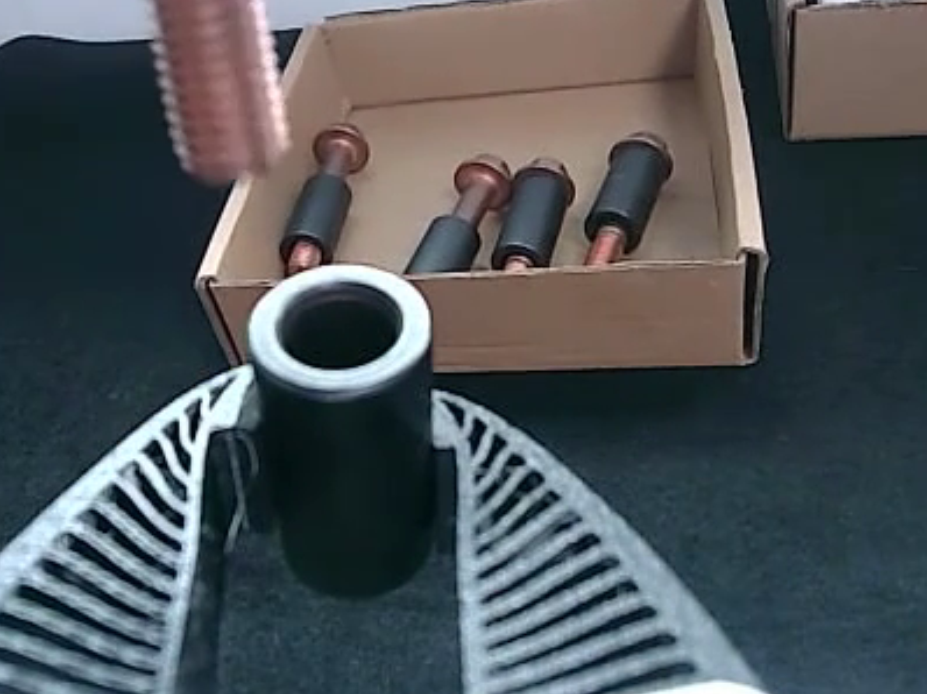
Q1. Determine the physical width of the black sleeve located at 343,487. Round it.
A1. About 2 cm across.

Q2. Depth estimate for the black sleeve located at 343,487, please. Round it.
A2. Close to 12 cm.

